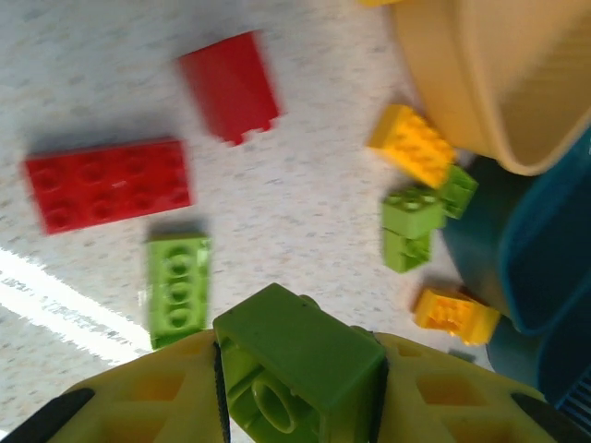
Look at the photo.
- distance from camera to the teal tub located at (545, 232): 0.373 metres
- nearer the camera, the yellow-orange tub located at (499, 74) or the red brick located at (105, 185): the red brick
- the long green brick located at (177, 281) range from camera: 0.189 metres
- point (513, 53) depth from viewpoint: 0.281 metres
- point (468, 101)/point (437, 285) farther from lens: point (437, 285)
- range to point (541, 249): 0.363 metres
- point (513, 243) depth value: 0.367 metres
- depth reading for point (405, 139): 0.229 metres
